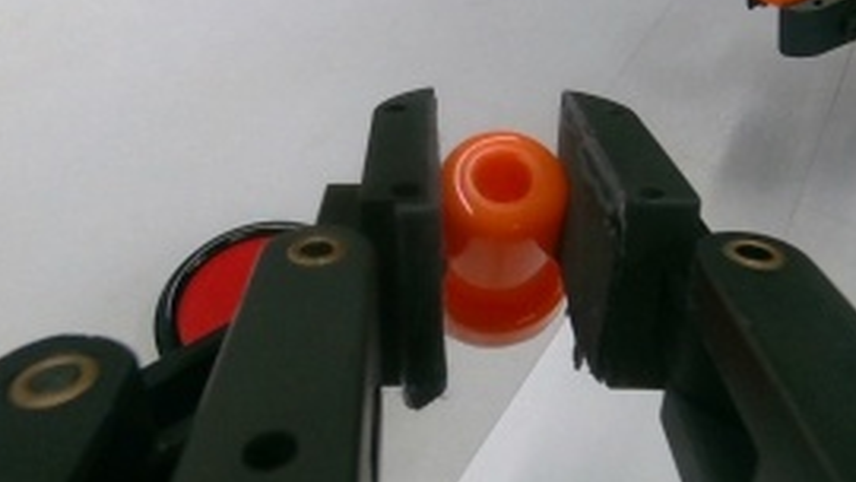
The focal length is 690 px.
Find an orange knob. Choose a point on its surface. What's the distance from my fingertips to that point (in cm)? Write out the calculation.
Where the fingertips would meet: pixel (480, 186), depth ~ 10.8 cm
Orange knob: pixel (502, 179), depth ~ 10.4 cm
Forward = object depth - fingertip depth = 10.4 - 10.8 = -0.4 cm
Right of the fingertips ~ 0.3 cm
Down from the fingertips ~ -0.1 cm
Total distance = sqrt(forward**2 + right**2 + down**2) = sqrt((-0.4)**2 + 0.3**2 + (-0.1)**2) = 0.5 cm
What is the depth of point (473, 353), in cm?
22.1
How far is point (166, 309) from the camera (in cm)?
21.0
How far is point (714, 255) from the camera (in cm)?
7.4
